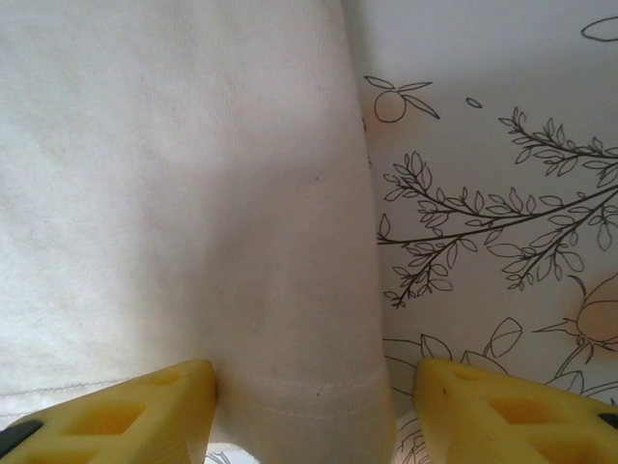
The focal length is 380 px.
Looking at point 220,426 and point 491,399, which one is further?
point 220,426

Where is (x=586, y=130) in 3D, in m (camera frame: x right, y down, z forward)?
(0.055, -0.020, 0.074)

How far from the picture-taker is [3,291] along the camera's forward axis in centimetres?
10.1

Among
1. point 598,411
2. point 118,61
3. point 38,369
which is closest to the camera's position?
point 598,411

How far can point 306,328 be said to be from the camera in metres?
0.09

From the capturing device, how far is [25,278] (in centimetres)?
9.9

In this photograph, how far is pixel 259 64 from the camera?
3.23 inches

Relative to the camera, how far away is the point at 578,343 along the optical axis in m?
0.08

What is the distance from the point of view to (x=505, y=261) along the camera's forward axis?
0.270 feet

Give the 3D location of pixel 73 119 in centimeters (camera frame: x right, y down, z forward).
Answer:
(-5.7, -2.7, 9.0)

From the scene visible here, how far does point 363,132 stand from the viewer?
0.267ft

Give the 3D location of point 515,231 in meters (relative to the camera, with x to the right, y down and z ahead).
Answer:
(0.044, 0.000, 0.081)

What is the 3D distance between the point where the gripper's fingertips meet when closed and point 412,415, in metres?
0.03

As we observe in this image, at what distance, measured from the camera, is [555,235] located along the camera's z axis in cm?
7.9

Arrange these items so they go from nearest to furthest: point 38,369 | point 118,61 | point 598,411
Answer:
point 598,411, point 118,61, point 38,369

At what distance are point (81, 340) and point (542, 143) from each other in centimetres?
12.1

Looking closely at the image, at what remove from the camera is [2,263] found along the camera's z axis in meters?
0.10

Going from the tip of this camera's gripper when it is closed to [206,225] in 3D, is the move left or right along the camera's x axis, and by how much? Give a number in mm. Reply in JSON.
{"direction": "left", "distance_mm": 27}

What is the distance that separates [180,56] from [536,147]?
0.08 meters

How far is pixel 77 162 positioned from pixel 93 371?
56mm

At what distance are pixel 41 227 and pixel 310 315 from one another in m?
0.07

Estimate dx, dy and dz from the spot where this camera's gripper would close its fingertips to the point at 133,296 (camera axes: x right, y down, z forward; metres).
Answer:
(-0.047, -0.019, 0.003)

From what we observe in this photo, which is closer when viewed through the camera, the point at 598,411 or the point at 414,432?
the point at 598,411

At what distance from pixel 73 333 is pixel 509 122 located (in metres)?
0.12

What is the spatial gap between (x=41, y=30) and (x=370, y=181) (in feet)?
0.27

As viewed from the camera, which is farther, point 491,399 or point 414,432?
point 414,432
